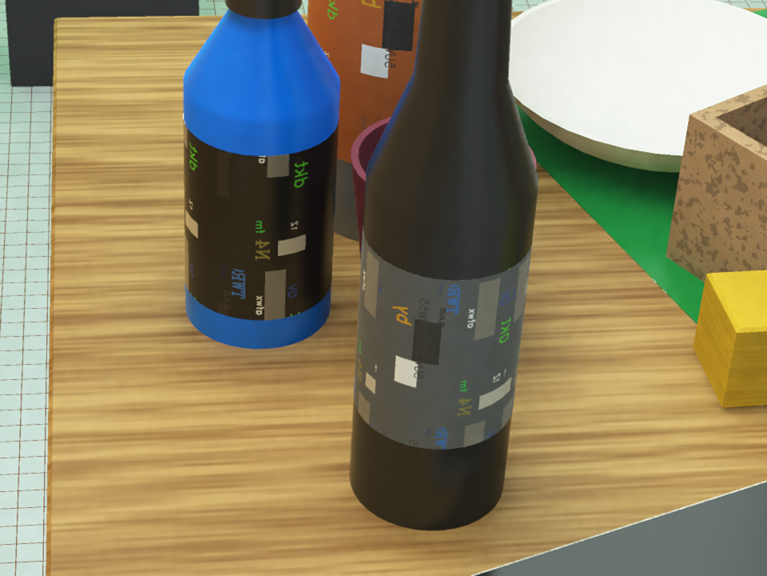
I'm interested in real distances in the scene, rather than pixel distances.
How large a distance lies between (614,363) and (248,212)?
170 mm

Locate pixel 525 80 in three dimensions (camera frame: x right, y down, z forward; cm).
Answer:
(7.2, -10.5, 97.5)

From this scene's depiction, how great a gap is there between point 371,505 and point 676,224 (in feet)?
0.74

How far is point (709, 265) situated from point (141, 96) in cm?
30.4

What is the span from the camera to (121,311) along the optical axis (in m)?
0.82

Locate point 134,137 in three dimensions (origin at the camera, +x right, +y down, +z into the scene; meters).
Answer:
(-0.122, -0.074, 0.942)

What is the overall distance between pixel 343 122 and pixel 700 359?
0.19 metres

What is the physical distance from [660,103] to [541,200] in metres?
0.11

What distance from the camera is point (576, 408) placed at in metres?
0.79

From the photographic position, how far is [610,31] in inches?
40.16

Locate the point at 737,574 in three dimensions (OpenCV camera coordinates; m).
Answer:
(0.128, 0.104, 0.700)

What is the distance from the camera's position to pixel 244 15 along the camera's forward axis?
73.8 cm

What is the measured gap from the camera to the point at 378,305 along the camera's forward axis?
2.218 feet

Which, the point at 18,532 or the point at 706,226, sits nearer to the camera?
the point at 706,226

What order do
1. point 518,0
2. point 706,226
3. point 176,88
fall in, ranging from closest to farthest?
1. point 706,226
2. point 176,88
3. point 518,0

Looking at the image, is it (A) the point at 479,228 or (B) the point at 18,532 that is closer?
(A) the point at 479,228

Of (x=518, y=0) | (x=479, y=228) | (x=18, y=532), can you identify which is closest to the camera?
(x=479, y=228)

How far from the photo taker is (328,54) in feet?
2.74

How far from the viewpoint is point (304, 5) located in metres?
2.99

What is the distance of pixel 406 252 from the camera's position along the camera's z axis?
0.65 m

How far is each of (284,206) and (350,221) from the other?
0.11 m

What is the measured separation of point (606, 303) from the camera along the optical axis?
2.783ft
